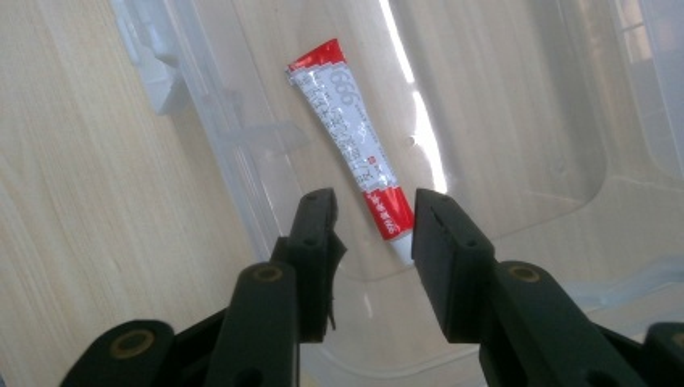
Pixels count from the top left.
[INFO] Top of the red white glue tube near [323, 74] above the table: 1.9 centimeters.
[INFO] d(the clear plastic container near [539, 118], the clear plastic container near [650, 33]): 7.7 centimeters.
